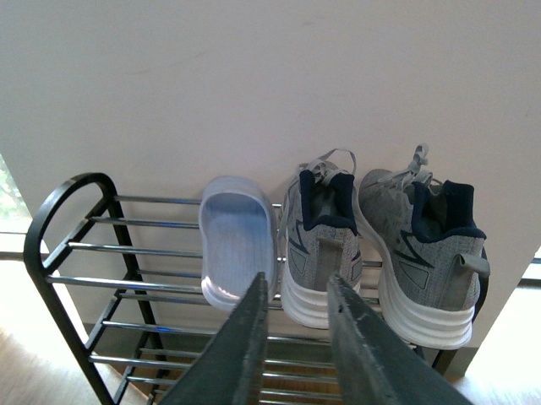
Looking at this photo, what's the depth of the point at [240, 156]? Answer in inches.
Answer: About 20.2 in.
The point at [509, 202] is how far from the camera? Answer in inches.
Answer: About 20.6 in.
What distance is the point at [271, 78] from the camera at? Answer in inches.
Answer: About 17.7 in.
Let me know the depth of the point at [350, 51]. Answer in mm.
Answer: About 426 mm.
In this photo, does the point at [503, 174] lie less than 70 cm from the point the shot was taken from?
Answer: Yes.
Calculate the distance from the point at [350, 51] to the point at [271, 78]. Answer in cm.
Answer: About 10.6 cm.
